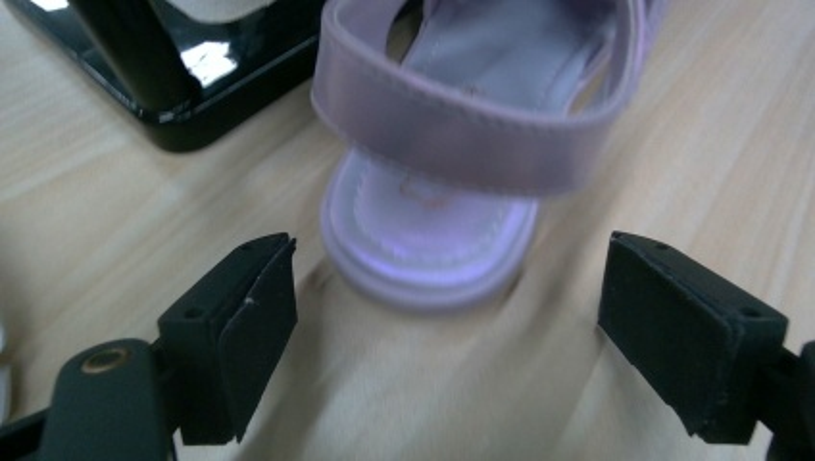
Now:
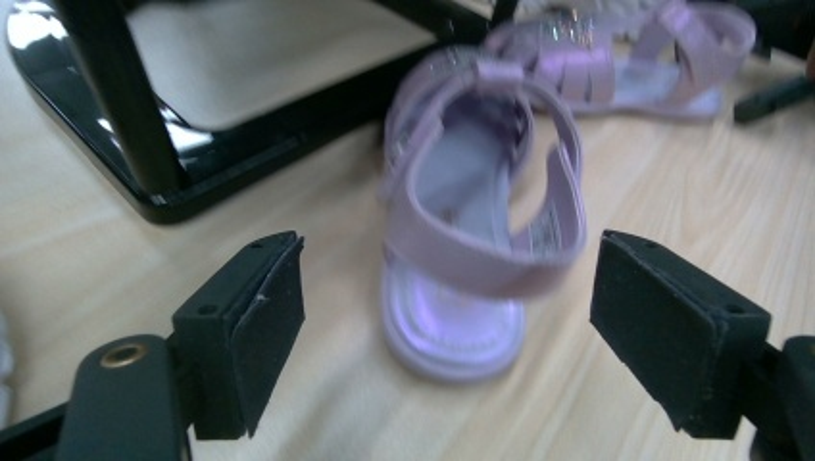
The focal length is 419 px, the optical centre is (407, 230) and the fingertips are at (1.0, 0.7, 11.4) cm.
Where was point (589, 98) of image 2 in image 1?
out of view
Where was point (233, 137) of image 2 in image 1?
[254, 29]
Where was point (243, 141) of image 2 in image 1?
[265, 33]
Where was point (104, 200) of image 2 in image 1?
[106, 126]
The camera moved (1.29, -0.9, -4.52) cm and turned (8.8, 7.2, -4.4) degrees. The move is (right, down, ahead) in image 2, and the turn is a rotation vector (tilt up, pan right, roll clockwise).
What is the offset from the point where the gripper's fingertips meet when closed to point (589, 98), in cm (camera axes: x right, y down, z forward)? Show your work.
In image 1: out of view, so can't triangulate
Depth ≈ 25.2 cm
Right of the camera = (x − centre x) × depth / focal length = (589 − 407) × 25.2 / 419 = 10.9 cm
Down from the camera = (y − centre y) × depth / focal length = (98 − 230) × 25.2 / 419 = -7.9 cm
Offset = (right, down, depth) − fingertips = (10.9, -7.9, 25.2) − (1.0, 0.7, 11.4) = (9.9, -8.6, 13.8) cm
Would closing now pinch that exact spot? no
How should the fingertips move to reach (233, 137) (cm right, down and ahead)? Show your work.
In image 1: (254, 29)
Lens distortion: small
Corrected for the turn = (254, 29) rotated by (-8.8, -7.2, 4.4) degrees = (217, 83)
Disparity in y = 83 − 137 = -54 px
Pixels from centre = 83 − 230 = -147 px
Depth = (focal length × move down − pixels from centre × move ahead) / disparity = (419 × (-0.9) − (-147) × (-4.52)) / (-54) = (-377.1 − 664.44) / (-54) = -1041.54 / (-54) = 19.3 cm
Right of the camera = (x − centre x) × depth / focal length = (233 − 407) × 19.3 / 419 = -8.0 cm
Down from the camera = (y − centre y) × depth / focal length = (137 − 230) × 19.3 / 419 = -4.3 cm
Offset = (right, down, depth) − fingertips = (-8.0, -4.3, 19.3) − (1.0, 0.7, 11.4) = (-9.0, -5.0, 7.9) cm
Would closing now pinch that exact spot? no
